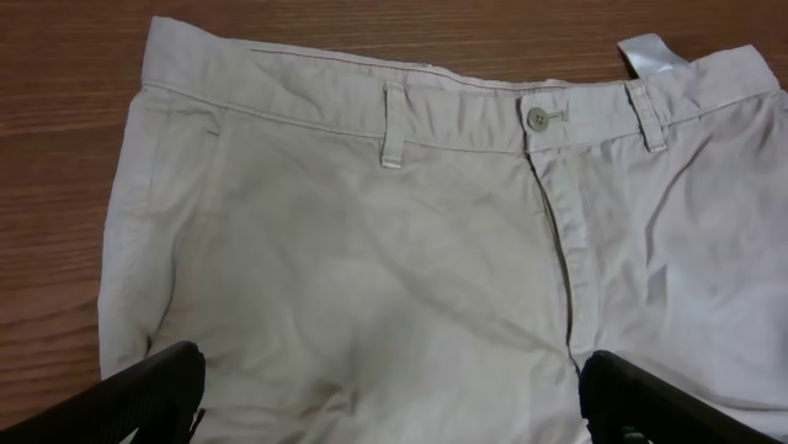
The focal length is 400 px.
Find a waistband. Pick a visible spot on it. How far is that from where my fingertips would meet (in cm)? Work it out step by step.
Where the fingertips would meet: at (391, 364), depth ≈ 9.5 cm
Waistband: at (313, 88), depth ≈ 25.6 cm
Ahead = object depth - fingertip depth = 25.6 - 9.5 = 16.1 cm
Right of the fingertips ≈ -5.2 cm
Down from the fingertips ≈ -12.0 cm
Total distance = √(ahead² + right² + down²) = √(16.1² + (-5.2)² + (-12.0)²) = 20.7 cm
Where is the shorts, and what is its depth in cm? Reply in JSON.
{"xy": [398, 250], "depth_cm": 24.9}
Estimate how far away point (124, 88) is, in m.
0.238
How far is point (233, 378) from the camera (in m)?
0.219
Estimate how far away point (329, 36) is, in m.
0.266
